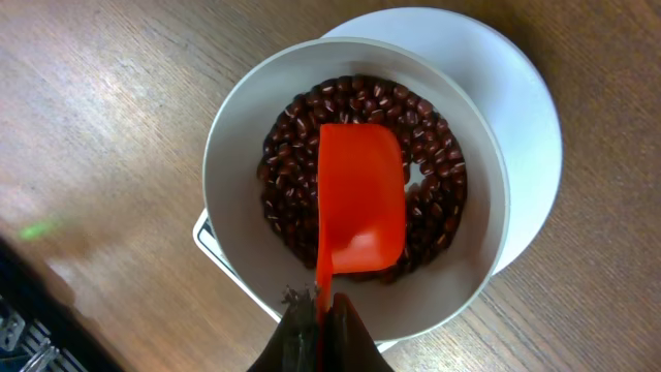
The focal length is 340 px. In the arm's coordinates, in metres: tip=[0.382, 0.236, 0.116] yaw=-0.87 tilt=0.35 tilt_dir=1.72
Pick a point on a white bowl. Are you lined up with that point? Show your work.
White bowl: at (232, 145)
Where the gripper would land: (344, 274)
Offset right in the image ≈ -0.058 m
Offset up in the image ≈ 0.038 m
Image right, in the arm's axes = (cos(yaw), sin(yaw)) = (cos(-0.87), sin(-0.87)) = (0.645, -0.764)
Image up, in the arm's axes = (-sin(yaw), cos(yaw)) = (0.764, 0.645)
Move = offset right * image right + offset up * image up = -0.058 * (0.645, -0.764) + 0.038 * (0.764, 0.645) = (-0.008, 0.069) m
Target = tip + move = (0.382, 0.236) + (-0.008, 0.069) = (0.374, 0.305) m
Distance to move = sqrt((-0.008)^2 + 0.069^2) = 0.069 m
Lined up (within 0.02 m)? 0.069 >= 0.02, so no
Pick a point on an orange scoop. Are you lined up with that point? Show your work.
Orange scoop: at (359, 196)
Where the gripper would land: (344, 274)
Offset right in the image ≈ 0.003 m
Offset up in the image ≈ 0.027 m
Image right, in the arm's axes = (cos(yaw), sin(yaw)) = (cos(-0.87), sin(-0.87)) = (0.645, -0.764)
Image up, in the arm's axes = (-sin(yaw), cos(yaw)) = (0.764, 0.645)
Move = offset right * image right + offset up * image up = 0.003 * (0.645, -0.764) + 0.027 * (0.764, 0.645) = (0.023, 0.015) m
Target = tip + move = (0.382, 0.236) + (0.023, 0.015) = (0.405, 0.251) m
Distance to move = sqrt(0.023^2 + 0.015^2) = 0.027 m
Lined up (within 0.02 m)? 0.027 >= 0.02, so no
